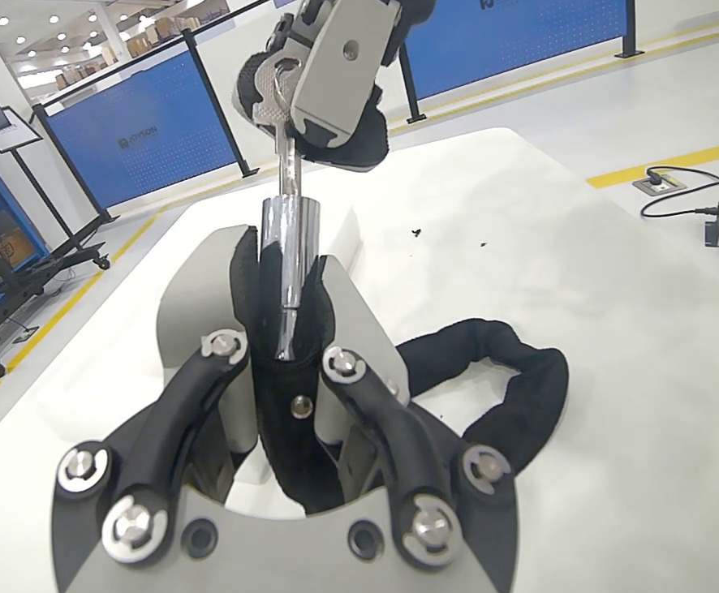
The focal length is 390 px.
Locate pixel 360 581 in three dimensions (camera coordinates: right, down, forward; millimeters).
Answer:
(0, 41, 59)

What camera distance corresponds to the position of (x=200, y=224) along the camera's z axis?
629mm

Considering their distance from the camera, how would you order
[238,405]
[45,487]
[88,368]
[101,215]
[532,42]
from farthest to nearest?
[101,215] → [532,42] → [88,368] → [45,487] → [238,405]

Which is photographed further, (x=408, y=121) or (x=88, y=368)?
(x=408, y=121)

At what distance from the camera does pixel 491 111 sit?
2.692 metres

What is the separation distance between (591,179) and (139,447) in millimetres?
1949

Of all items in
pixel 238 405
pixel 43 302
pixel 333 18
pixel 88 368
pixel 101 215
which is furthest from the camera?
pixel 101 215

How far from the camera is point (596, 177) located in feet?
5.493

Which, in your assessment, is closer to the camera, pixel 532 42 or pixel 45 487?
pixel 45 487

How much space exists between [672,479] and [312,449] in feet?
0.610

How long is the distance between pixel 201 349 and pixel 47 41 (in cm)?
559.4

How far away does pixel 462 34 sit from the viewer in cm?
265.4

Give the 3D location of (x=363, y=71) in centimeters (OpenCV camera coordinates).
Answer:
(0.2, -7.1, 12.0)

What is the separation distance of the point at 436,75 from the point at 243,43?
1422mm

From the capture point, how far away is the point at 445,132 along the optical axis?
2.593 metres

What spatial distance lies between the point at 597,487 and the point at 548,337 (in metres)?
0.104

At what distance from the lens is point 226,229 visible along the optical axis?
11.7 cm

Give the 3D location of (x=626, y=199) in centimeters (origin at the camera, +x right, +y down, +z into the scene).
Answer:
(93.9, -34.2, 148.7)

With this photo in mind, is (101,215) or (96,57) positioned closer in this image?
(101,215)

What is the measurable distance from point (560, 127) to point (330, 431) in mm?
2512

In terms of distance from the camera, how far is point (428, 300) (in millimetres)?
346

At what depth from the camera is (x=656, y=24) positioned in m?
2.799

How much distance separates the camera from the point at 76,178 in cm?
313.9
